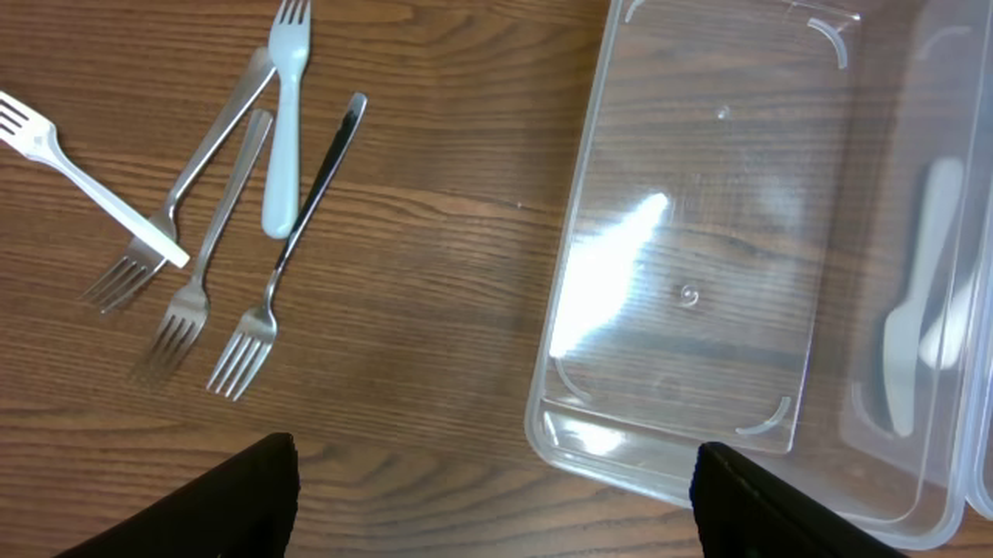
The white plastic fork at (290, 24) stays put; if you carried the white plastic utensil at (942, 188) there, would you move it right or left across the image?
left
Someone wants to drag the white plastic utensil at (942, 188) to the metal fork at (250, 346). Do they drag it right or left in the picture?
left
If the robot picked up the white plastic utensil at (942, 188), which way would it have to carry it in the image to reach the metal fork at (250, 346), down or up?
down
As seen in the frame, should the white plastic fork at (290, 24) be carried up or down to reach the metal fork at (250, 346)?
down
If the gripper travels 0.2 m the way it's pointing, do its fingertips stop short of the point level with the white plastic fork at (290, 24)? Reply YES or NO.
YES.
